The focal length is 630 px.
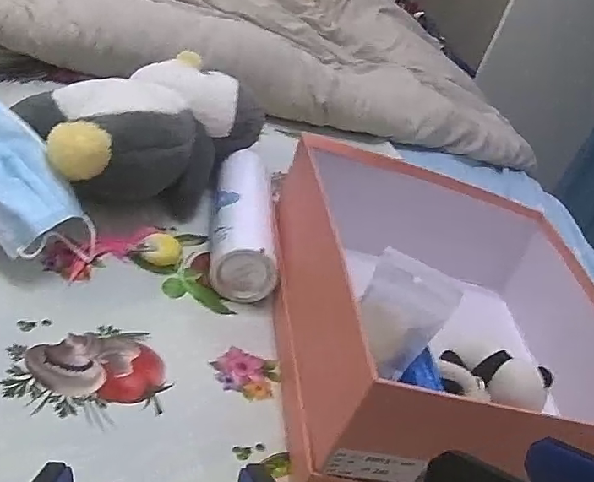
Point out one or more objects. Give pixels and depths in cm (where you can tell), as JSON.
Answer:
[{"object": "blue face mask", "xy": [7, 182], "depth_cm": 48.1}, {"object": "white cylinder", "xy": [241, 224], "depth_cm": 56.7}, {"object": "small panda plush", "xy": [501, 381], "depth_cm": 53.1}, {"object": "clear pouch", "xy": [404, 309]}, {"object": "orange box", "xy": [488, 444]}]

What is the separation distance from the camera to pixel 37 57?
75.9 centimetres

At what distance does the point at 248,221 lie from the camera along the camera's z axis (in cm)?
57.5

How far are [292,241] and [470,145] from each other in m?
0.640

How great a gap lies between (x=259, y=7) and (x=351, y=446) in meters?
0.902

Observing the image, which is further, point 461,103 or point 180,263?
point 461,103

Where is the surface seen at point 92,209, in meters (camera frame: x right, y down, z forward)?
(-0.193, -0.032, 0.584)

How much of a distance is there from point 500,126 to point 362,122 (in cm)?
40.0

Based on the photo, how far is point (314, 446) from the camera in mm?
400

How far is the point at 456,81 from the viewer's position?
4.365ft

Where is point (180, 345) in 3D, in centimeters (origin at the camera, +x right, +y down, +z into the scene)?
(-9.1, 8.2, 48.9)

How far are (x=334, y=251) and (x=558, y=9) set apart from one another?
6.710 ft

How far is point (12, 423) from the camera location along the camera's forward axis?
1.203 feet

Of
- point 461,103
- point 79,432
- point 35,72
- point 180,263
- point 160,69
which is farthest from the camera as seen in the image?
point 461,103

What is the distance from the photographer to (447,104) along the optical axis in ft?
3.539

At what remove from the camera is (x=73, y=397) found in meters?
0.406

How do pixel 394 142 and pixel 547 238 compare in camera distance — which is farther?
pixel 394 142

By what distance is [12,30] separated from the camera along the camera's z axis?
28.44 inches
